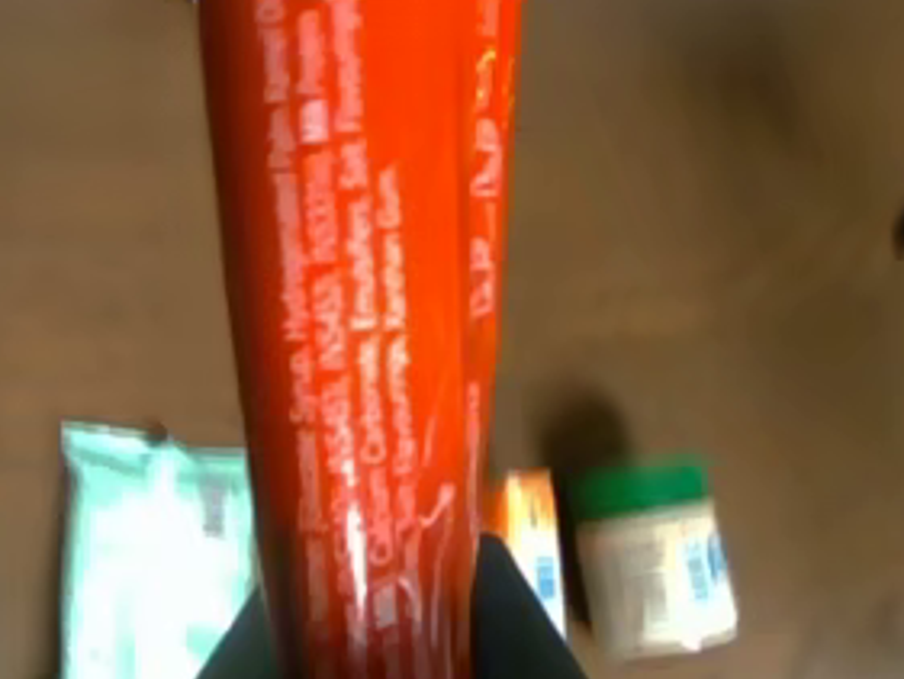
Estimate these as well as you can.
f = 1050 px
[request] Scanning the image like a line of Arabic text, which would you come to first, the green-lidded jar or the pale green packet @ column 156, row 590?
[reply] The green-lidded jar
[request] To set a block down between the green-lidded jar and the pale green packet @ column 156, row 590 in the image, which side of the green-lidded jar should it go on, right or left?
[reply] Left
